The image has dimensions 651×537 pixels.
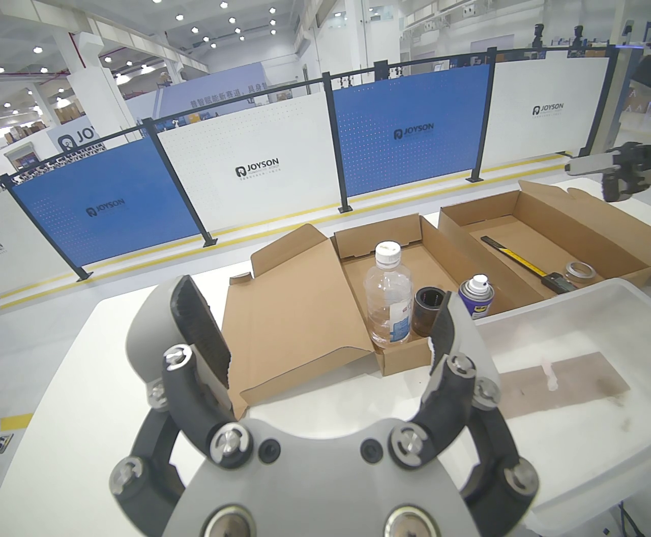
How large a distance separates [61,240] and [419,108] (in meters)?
3.684

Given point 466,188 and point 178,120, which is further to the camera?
point 466,188

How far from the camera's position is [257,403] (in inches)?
14.39

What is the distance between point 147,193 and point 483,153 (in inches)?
130.65

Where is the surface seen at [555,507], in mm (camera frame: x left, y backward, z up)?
(-249, -216, -241)

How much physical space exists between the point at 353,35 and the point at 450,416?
3.642 meters

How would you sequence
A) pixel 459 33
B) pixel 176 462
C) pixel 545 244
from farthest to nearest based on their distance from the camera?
1. pixel 459 33
2. pixel 545 244
3. pixel 176 462

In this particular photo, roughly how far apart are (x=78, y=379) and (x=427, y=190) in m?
2.821

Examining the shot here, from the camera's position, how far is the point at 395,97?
2.024 meters

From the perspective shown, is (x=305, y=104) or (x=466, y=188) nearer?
(x=305, y=104)

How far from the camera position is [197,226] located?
2.441 m

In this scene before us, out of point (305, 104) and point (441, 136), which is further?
point (441, 136)

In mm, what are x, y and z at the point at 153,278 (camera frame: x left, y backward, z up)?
(1539, -2191, 0)

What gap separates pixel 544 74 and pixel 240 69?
3011mm

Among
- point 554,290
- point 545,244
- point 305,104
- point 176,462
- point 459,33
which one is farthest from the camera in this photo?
point 459,33

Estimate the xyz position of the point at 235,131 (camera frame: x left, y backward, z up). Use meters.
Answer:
(0.718, -2.013, 1.248)

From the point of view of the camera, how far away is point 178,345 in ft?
0.282

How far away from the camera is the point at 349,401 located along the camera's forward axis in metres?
0.345

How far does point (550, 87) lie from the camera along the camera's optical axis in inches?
81.32

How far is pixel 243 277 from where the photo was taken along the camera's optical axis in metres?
0.581

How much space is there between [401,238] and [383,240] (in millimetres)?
44

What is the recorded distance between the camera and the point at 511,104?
2.141 meters

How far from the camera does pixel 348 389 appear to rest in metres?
0.358
